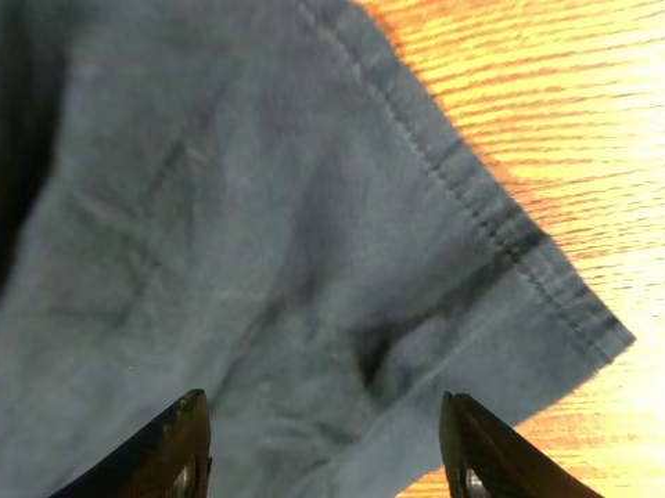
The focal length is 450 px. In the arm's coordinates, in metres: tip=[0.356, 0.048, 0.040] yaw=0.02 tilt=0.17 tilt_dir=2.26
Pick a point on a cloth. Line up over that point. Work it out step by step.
Cloth: at (208, 215)
Spot straight below the gripper: (351, 315)
Offset right in the picture ~ -0.043 m
Offset up in the picture ~ 0.031 m
Picture right, in the arm's axes = (cos(yaw), sin(yaw)) = (cos(0.02), sin(0.02)) = (1.000, 0.020)
Picture up, in the arm's axes = (-sin(yaw), cos(yaw)) = (-0.020, 1.000)
Move = offset right * picture right + offset up * picture up = -0.043 * (1.000, 0.020) + 0.031 * (-0.020, 1.000) = (-0.044, 0.030) m
Target = tip + move = (0.356, 0.048) + (-0.044, 0.030) = (0.312, 0.078) m
Length of the move = sqrt((-0.044)**2 + 0.030**2) = 0.053 m
Lined up to begin with (within 0.02 m)? 0.053 >= 0.02, so no
